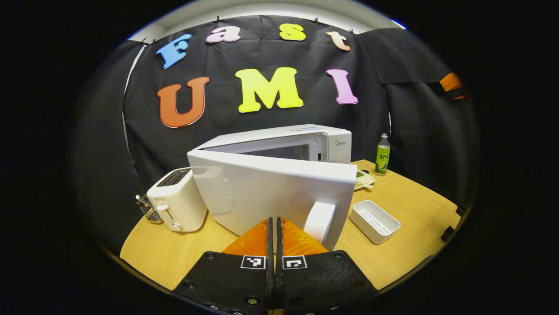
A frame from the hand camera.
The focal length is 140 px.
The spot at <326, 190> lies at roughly 123 millimeters from the camera.
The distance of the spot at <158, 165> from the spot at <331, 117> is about 1051 millimeters.
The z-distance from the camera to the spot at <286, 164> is 148 millimeters.
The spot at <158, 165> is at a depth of 561 millimeters.
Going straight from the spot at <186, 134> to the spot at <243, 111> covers 330 millimeters.
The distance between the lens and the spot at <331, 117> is 749 millimeters.
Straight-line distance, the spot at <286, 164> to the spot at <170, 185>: 332 millimeters.
